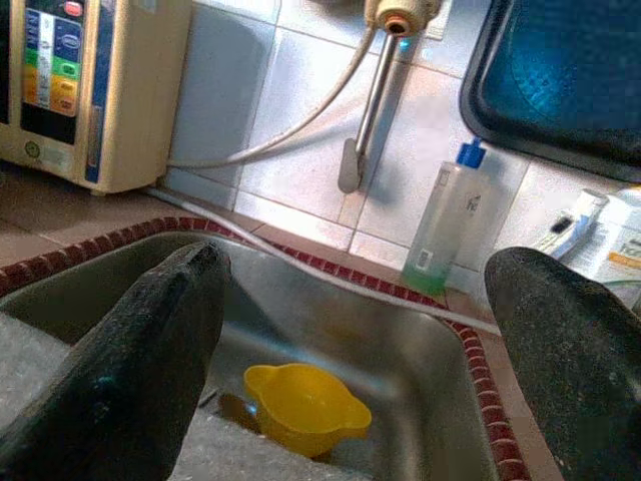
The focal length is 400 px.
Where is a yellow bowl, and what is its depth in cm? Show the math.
Position in the image: (299, 406)
Edges: (246, 371), (353, 438)
Size in pixels = √((353 - 246)² + (438 - 371)²) = 126 px
Real size ≈ 13.8 cm
Distance = focal length · real size / size in pixels = 400 · 13.8 / 126 = 43.8 cm
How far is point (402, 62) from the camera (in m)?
0.537
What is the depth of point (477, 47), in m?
0.505
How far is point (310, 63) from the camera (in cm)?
56.5
